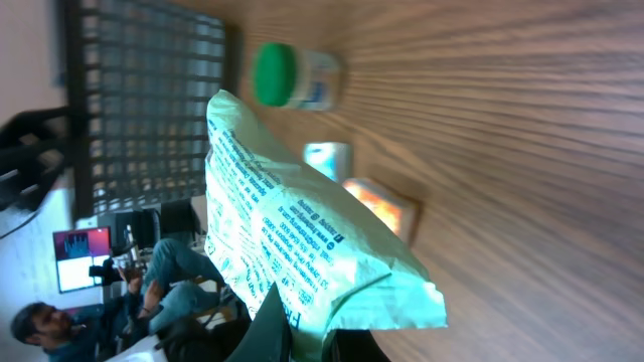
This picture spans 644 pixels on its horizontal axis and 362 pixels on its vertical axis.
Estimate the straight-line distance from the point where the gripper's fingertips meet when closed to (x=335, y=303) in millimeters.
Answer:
27

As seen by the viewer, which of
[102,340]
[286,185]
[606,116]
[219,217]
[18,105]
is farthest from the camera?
[102,340]

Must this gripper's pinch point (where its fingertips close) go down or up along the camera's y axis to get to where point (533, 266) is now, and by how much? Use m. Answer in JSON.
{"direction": "down", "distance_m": 0.023}

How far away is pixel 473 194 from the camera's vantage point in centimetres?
24.8

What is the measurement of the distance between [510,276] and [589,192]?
0.246 ft

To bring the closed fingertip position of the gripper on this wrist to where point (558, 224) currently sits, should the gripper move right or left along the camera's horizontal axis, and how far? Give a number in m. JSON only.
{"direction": "right", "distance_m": 0.150}

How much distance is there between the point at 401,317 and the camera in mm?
69

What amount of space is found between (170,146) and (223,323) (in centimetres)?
32.0

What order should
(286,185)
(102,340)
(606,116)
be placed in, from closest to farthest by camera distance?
(286,185)
(606,116)
(102,340)

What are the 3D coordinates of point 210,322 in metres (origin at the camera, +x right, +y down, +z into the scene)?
(-0.175, 0.231, 0.524)

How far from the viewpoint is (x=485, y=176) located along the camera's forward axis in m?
0.24

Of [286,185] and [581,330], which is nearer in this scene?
[286,185]

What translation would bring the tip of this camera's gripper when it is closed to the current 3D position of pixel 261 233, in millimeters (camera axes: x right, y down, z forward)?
(-15, -21, -9)

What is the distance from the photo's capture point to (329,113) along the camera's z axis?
1.298 ft

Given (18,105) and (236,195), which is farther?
(18,105)

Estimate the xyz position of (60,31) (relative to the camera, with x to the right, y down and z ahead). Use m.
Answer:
(-0.344, -0.197, 0.431)

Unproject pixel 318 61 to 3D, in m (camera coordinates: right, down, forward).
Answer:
(-0.001, -0.124, 0.343)

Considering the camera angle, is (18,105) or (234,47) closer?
(234,47)

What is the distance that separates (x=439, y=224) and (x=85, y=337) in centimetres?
231.1

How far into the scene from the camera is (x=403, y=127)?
302mm

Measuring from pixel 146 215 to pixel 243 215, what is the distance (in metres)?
3.38

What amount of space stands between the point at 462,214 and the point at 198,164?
518 millimetres

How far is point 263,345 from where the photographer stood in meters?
0.06

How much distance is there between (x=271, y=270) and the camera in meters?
0.08

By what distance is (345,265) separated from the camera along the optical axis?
6.9cm

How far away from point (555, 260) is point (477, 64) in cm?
14.5

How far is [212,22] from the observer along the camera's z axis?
561 millimetres
